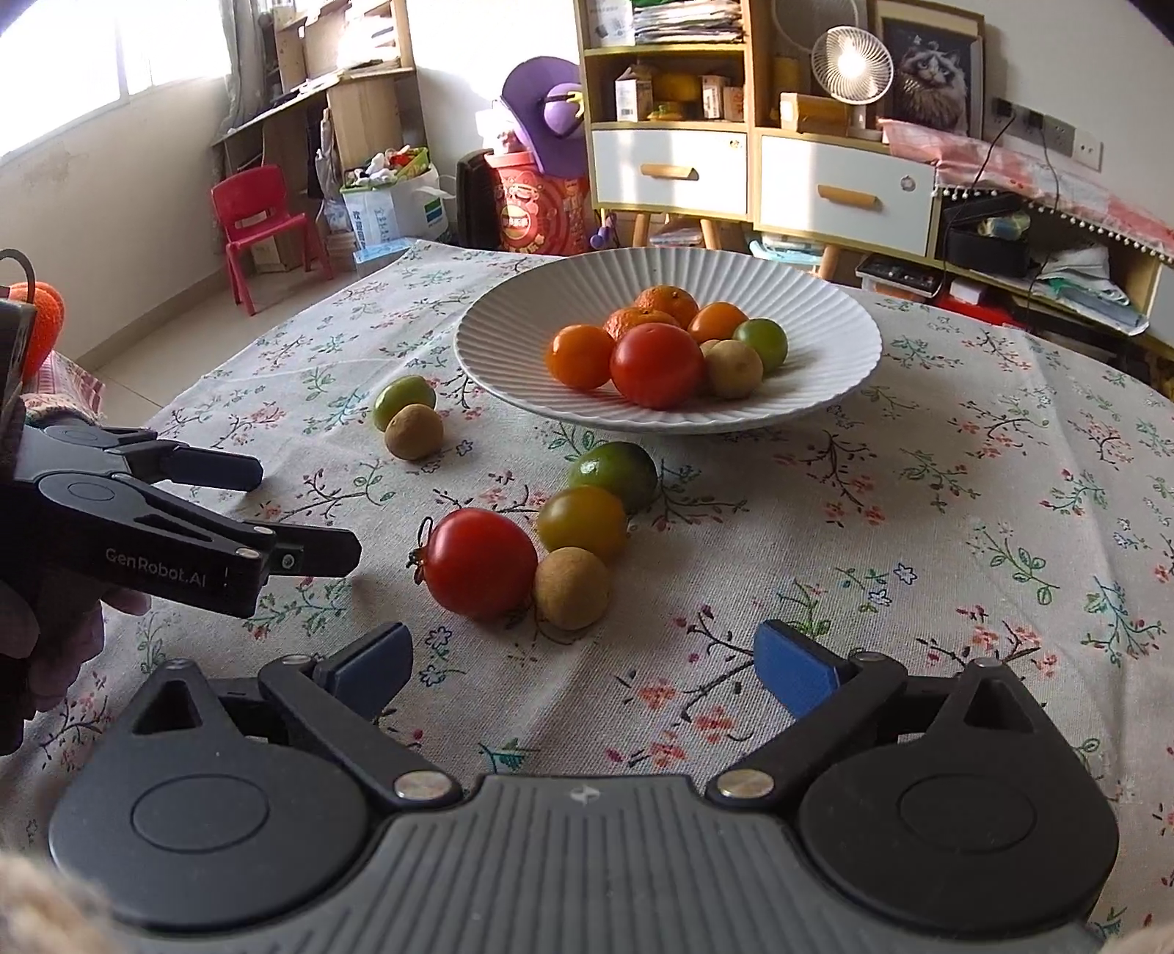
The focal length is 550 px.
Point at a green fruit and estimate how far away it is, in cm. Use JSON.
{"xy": [621, 468], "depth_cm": 19.8}
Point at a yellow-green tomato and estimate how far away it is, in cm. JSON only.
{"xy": [585, 518], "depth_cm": 18.0}
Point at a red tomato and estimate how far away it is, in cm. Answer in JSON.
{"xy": [658, 362], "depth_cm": 21.0}
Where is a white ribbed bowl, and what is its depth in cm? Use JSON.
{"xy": [507, 329], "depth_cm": 27.1}
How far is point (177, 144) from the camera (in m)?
1.44
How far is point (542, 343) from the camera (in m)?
0.28
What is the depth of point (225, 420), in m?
0.30
